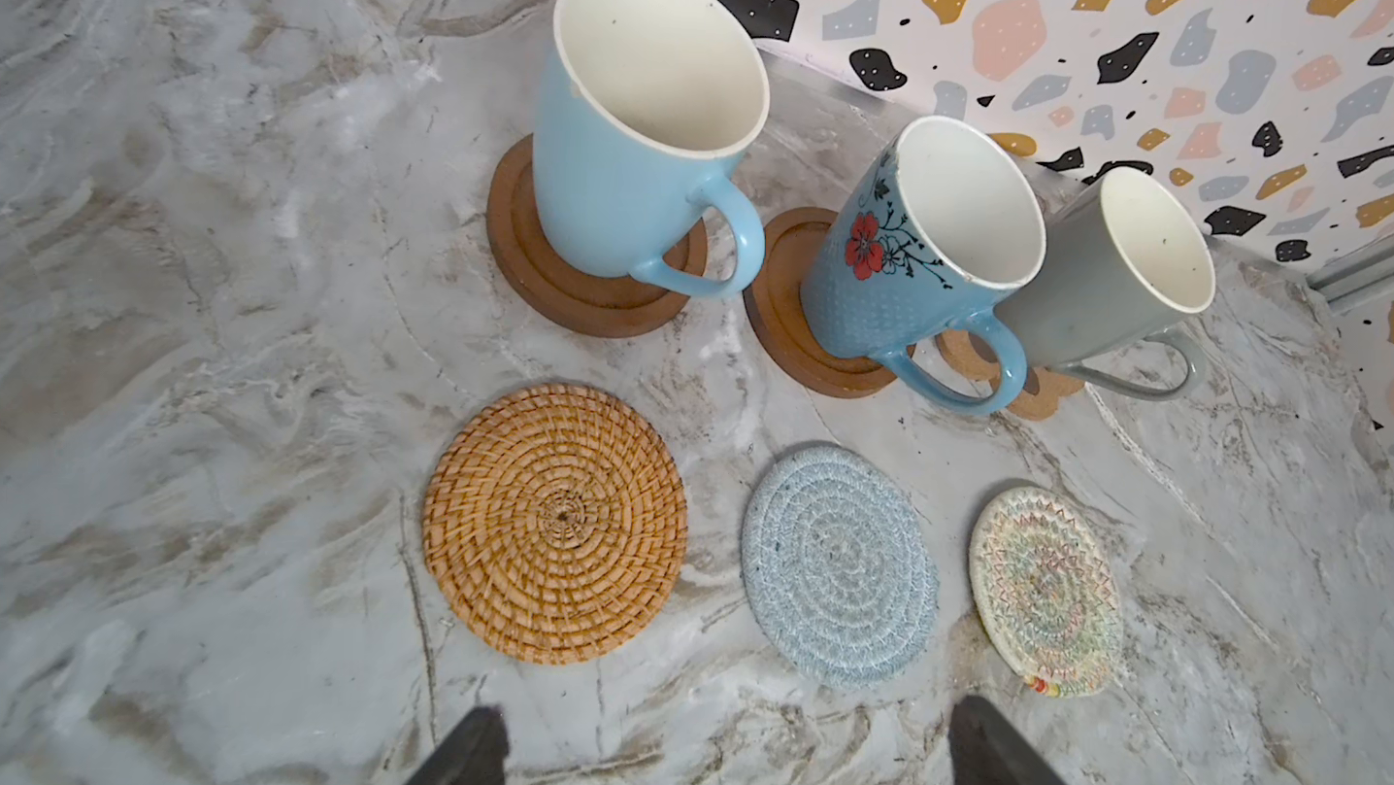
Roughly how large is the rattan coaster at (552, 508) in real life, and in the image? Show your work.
True span: about 10.5 cm
Edges: (463, 430), (651, 618)
Span in the image = sqrt((651 - 463)^2 + (618 - 430)^2) = 266 px
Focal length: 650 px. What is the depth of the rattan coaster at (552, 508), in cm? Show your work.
Depth = focal length * true span / span in the image = 650 * 10.5 / 266 = 25.7 cm
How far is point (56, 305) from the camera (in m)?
0.231
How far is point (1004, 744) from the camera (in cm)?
8.1
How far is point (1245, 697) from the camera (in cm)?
40.1
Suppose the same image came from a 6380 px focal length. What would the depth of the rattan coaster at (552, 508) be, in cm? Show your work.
Depth = focal length * true span / span in the image = 6380 * 10.5 / 266 = 251.8 cm
